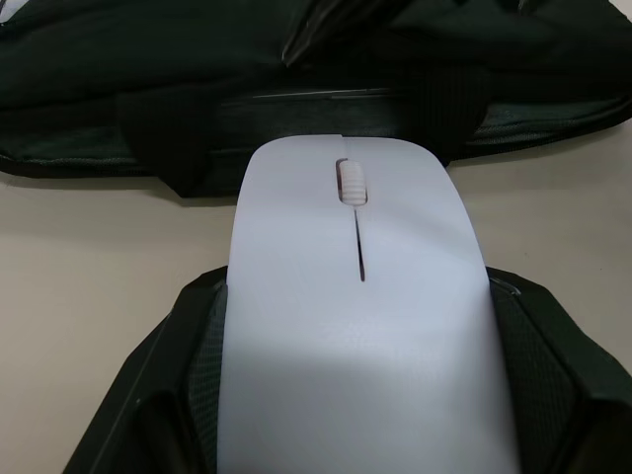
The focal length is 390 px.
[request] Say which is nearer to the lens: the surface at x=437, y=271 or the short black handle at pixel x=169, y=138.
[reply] the surface at x=437, y=271
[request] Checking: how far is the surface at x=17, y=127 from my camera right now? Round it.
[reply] about 0.17 m
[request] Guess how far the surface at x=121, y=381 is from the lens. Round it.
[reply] about 0.06 m
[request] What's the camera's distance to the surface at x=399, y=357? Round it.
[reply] about 0.07 m
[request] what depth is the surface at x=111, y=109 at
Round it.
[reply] about 0.16 m
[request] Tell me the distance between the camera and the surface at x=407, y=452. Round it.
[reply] about 0.07 m
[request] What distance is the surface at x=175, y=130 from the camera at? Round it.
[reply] about 0.16 m
